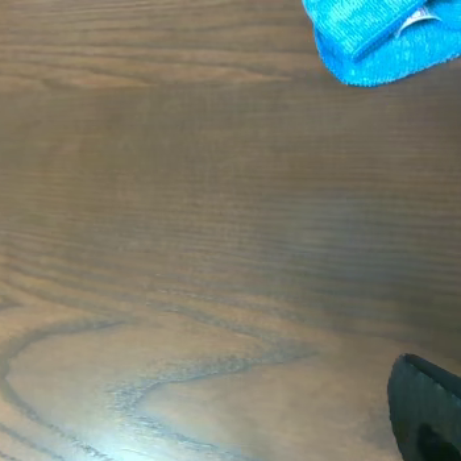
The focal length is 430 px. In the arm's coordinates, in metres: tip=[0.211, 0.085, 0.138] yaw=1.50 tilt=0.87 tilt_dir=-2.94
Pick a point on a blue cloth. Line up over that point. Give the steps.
Blue cloth: at (376, 52)
Spot straight below the gripper: (257, 406)
Error right in the picture: about 0.089 m
Error up in the picture: about 0.203 m
Picture right, in the arm's axes = (cos(yaw), sin(yaw)) = (cos(1.50), sin(1.50)) = (0.071, 0.997)
Picture up, in the arm's axes = (-sin(yaw), cos(yaw)) = (-0.997, 0.071)
Move = error right * picture right + error up * picture up = 0.089 * (0.071, 0.997) + 0.203 * (-0.997, 0.071) = (-0.196, 0.103) m
New position = tip + move = (0.211, 0.085) + (-0.196, 0.103) = (0.015, 0.188) m
Distance to move = sqrt((-0.196)^2 + 0.103^2) = 0.221 m
Already lined up (within 0.02 m)? 0.221 >= 0.02, so no
